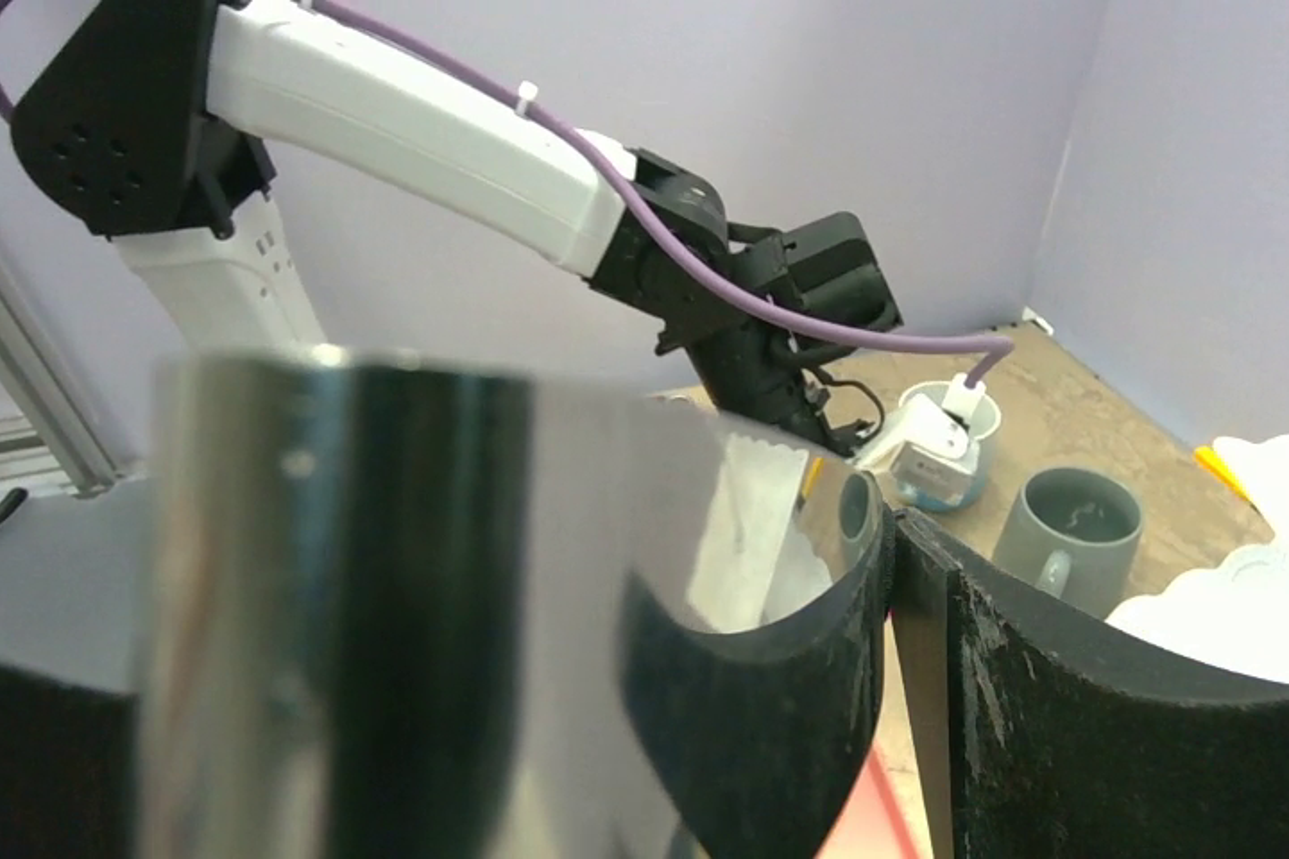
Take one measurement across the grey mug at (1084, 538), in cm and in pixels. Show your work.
True span ≈ 9.0 cm
Edge pixels: (1012, 508), (1132, 559)
Apparent span = sqrt((1132 - 1012)^2 + (559 - 508)^2) = 130 px
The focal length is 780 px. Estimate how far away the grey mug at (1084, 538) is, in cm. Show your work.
Depth = focal length * true span / apparent span = 780 * 9.0 / 130 = 54.0 cm
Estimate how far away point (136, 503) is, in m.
0.710
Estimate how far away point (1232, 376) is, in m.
0.741
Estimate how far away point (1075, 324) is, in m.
0.932
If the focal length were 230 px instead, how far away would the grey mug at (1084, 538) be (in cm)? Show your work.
Depth = focal length * true span / apparent span = 230 * 9.0 / 130 = 15.9 cm
